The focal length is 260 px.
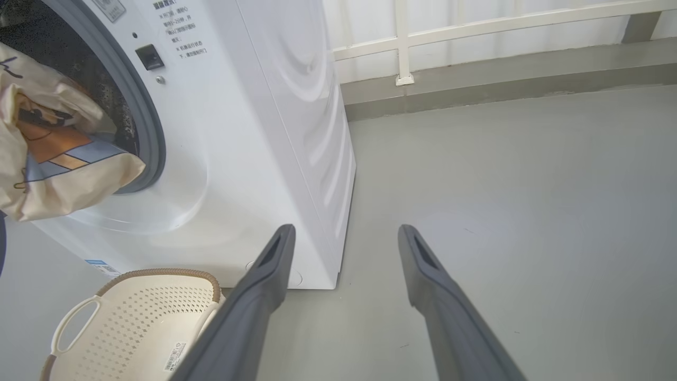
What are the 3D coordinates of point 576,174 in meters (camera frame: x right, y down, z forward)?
(0.566, -0.035, 0.593)

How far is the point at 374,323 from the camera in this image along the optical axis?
1.485ft

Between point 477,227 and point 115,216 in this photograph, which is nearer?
point 115,216

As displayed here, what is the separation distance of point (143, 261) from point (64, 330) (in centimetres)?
16.0

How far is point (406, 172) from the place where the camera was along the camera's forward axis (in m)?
0.741

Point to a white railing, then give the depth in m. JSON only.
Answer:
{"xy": [402, 42], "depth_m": 0.903}

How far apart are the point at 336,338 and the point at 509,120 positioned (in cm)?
81.5

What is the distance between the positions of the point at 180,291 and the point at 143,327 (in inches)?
5.16

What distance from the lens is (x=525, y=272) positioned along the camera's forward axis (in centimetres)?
45.6

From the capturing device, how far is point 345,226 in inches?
23.98

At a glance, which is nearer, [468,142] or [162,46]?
[162,46]

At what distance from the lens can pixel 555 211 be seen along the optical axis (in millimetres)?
534

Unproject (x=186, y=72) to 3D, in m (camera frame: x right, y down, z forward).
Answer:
(-0.146, -0.113, 0.246)

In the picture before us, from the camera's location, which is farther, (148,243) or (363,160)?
(363,160)

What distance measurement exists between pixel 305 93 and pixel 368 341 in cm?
42.1

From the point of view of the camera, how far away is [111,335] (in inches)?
18.99

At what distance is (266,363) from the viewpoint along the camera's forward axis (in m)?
0.444

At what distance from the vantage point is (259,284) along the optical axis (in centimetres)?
7.2

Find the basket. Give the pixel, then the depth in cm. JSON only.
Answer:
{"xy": [142, 318], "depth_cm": 53.4}
